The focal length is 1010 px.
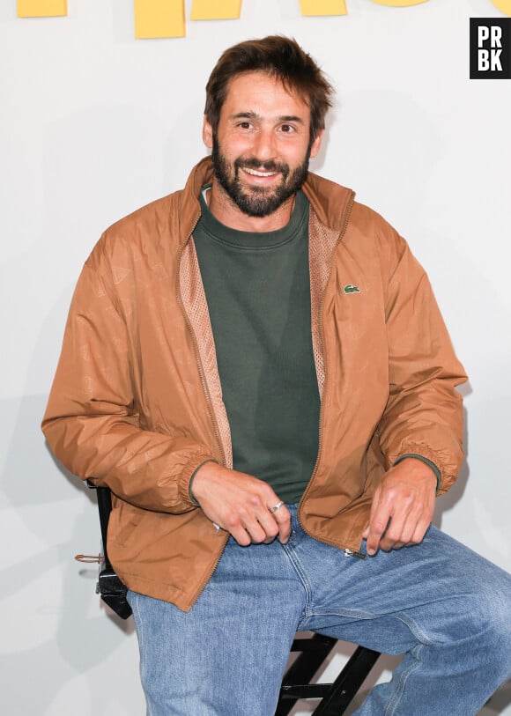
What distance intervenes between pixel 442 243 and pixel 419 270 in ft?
1.31

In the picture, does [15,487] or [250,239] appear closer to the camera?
[250,239]

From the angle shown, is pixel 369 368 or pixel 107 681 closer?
pixel 369 368

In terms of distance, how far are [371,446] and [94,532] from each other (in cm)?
84

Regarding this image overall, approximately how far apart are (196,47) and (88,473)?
3.60ft

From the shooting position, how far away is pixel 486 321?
2543mm

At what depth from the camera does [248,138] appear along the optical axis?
210 cm

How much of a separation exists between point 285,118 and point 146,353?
1.87 feet

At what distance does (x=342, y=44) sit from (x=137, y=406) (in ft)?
3.39

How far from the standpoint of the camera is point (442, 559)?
196 cm

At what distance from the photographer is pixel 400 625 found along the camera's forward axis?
6.43 feet

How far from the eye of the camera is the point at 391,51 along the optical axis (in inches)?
95.9

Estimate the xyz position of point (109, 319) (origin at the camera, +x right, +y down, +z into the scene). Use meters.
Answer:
(-0.29, -0.08, 2.00)

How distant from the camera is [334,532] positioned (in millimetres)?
2012

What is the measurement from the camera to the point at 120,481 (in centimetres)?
191

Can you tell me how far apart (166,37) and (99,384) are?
36.6 inches

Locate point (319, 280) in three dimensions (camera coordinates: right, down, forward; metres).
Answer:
(0.13, -0.16, 2.10)

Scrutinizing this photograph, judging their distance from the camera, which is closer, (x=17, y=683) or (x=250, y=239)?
(x=250, y=239)

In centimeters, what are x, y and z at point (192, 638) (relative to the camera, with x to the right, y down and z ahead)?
(-11, 50, 180)

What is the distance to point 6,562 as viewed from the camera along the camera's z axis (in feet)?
8.50

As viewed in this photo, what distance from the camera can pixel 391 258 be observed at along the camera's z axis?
7.00 feet
